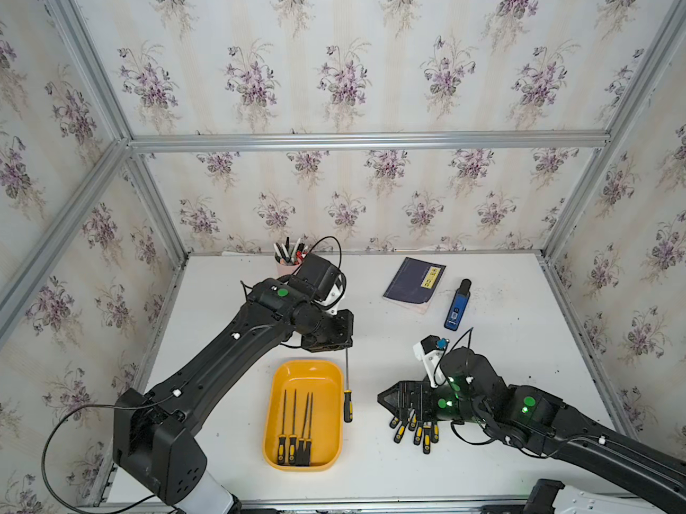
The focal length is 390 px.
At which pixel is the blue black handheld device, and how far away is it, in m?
(453, 320), 1.035 m
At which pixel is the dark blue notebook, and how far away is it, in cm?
(412, 288), 112.4 cm
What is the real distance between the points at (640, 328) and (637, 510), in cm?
51.4
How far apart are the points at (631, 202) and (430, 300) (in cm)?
53.8
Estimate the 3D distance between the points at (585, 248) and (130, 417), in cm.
115.7
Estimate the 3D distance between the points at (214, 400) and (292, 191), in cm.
75.5
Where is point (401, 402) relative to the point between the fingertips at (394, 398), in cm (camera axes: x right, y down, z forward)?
0.1, -2.1, -9.9
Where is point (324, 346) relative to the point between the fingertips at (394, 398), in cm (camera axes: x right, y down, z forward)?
-13.1, -10.7, -4.7
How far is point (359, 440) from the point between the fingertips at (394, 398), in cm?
18.9
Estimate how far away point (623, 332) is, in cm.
96.6
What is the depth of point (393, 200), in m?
1.13
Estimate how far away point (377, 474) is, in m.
0.83
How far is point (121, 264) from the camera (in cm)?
96.6
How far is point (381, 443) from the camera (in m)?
0.86
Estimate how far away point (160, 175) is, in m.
1.05
